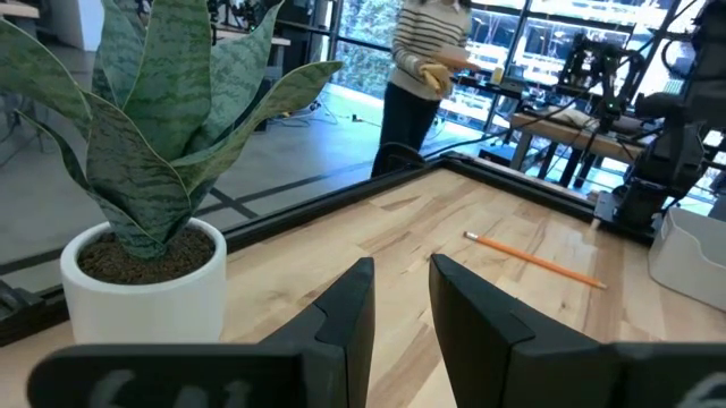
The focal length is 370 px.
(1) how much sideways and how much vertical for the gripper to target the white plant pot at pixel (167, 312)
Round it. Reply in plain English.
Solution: Shift 13 centimetres to the left and 8 centimetres down.
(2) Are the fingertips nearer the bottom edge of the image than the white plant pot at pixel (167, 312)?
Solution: Nope.
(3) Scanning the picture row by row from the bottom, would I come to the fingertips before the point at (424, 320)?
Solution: Nope.
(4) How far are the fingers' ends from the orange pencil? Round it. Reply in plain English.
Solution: Looks like 43 centimetres.
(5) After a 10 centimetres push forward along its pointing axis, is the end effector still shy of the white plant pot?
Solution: nope
